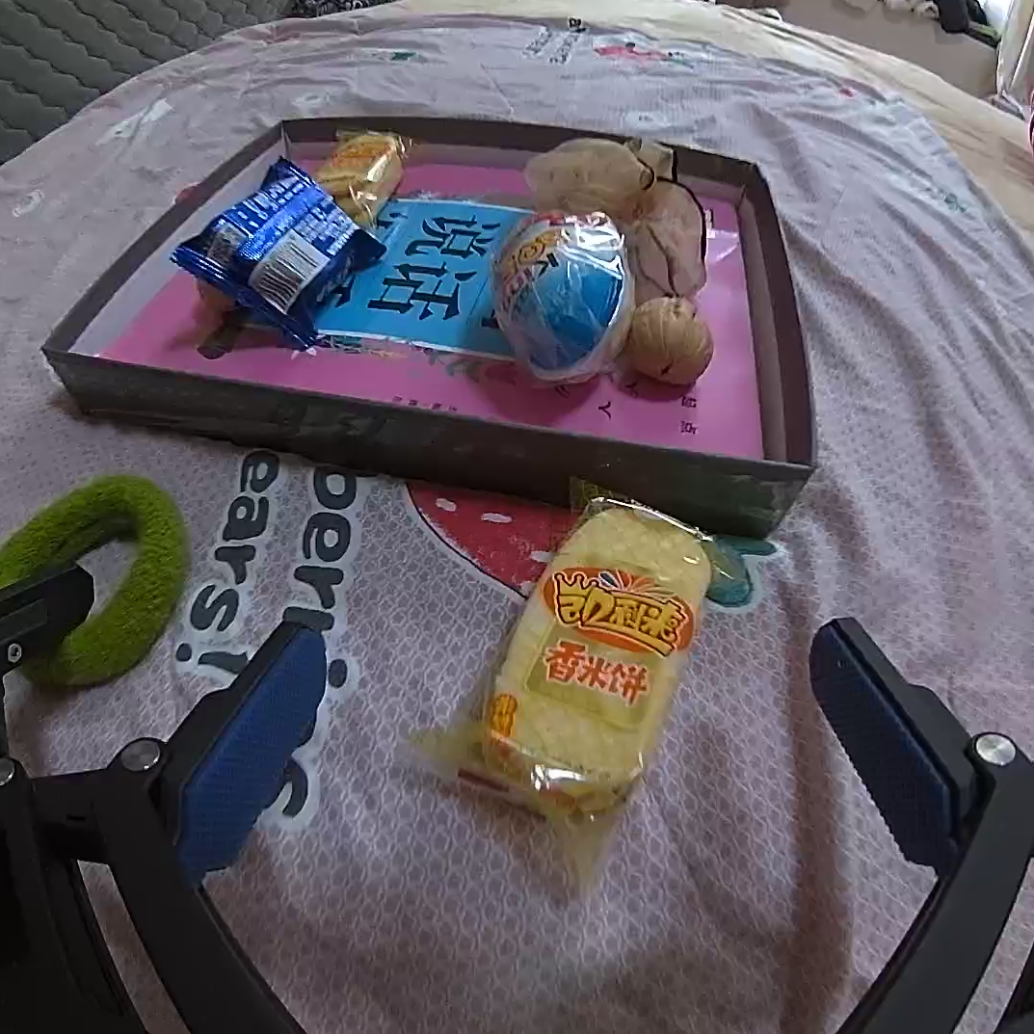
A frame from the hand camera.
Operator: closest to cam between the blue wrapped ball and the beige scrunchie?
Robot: blue wrapped ball
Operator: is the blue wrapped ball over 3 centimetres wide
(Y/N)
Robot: Y
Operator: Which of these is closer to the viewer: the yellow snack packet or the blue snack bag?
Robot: yellow snack packet
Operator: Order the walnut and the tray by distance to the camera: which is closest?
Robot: tray
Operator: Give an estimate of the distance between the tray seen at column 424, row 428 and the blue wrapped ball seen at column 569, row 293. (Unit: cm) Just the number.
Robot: 6.0
